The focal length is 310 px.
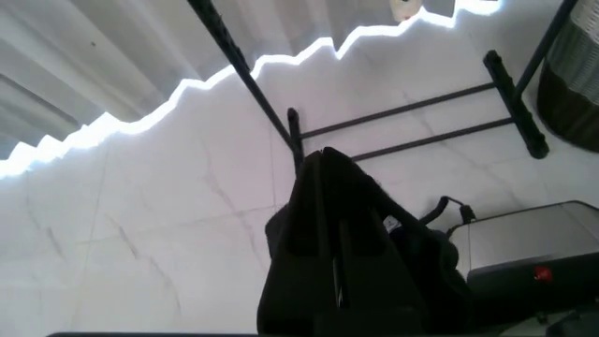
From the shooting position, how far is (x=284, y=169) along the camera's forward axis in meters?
1.066

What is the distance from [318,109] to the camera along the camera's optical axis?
114.1cm

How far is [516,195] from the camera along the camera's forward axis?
34.00 inches

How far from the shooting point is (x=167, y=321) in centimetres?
99.0

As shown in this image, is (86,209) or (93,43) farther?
(86,209)

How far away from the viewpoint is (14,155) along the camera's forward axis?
142.7cm

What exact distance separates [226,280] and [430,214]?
65.4 centimetres

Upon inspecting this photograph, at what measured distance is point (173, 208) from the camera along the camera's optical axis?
1.139 meters

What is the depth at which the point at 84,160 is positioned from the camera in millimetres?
1356

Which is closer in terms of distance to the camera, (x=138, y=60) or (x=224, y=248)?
(x=224, y=248)

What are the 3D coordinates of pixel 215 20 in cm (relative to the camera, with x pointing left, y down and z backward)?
(14.6, -27.2, -54.3)

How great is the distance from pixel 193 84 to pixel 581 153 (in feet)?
4.581

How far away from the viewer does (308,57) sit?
4.084 ft

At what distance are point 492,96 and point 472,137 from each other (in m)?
0.160

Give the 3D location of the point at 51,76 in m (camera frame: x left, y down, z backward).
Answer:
(0.904, -0.353, -1.111)

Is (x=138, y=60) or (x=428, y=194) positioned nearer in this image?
(x=428, y=194)

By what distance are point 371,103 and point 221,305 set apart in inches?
33.10

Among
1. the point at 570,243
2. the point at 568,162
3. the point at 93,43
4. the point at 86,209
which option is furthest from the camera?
the point at 86,209

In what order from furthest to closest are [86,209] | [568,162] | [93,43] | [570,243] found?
[86,209]
[93,43]
[568,162]
[570,243]

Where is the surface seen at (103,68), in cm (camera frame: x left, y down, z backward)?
(72.7, -38.8, -113.6)

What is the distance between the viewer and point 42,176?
138.1cm

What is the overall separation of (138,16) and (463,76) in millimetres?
1157

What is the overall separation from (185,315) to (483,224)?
0.894 meters
